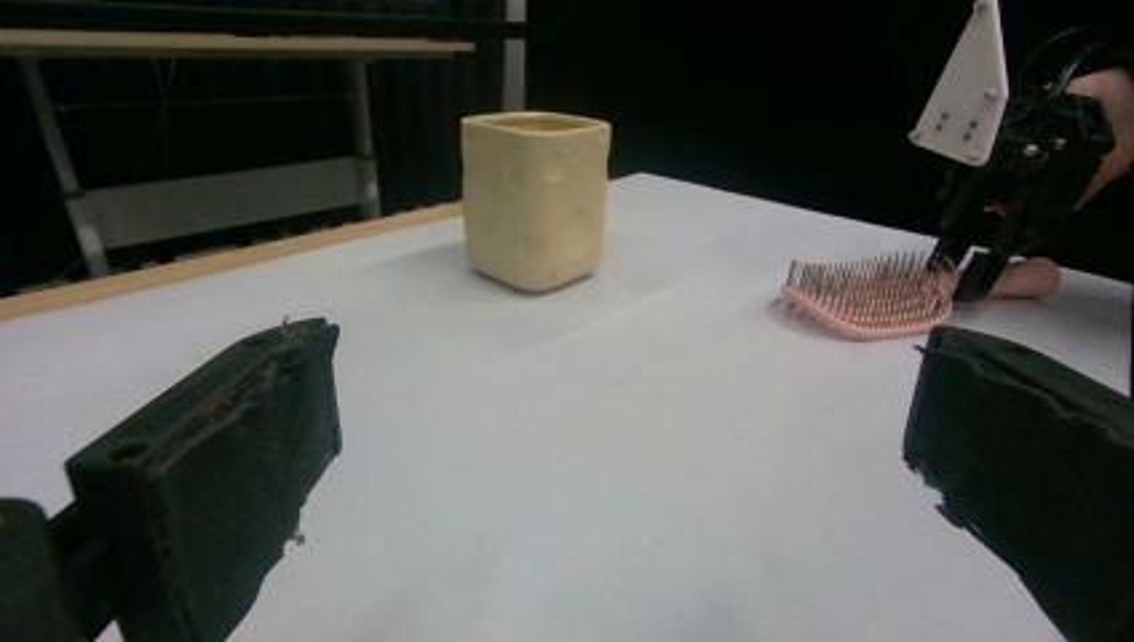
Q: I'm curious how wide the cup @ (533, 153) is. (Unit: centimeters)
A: 9.8cm.
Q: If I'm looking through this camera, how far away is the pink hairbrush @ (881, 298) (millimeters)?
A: 392mm.
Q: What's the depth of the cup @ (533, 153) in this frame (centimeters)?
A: 35.5cm.
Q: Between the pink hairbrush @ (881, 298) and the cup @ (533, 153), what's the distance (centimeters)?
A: 25.2cm.
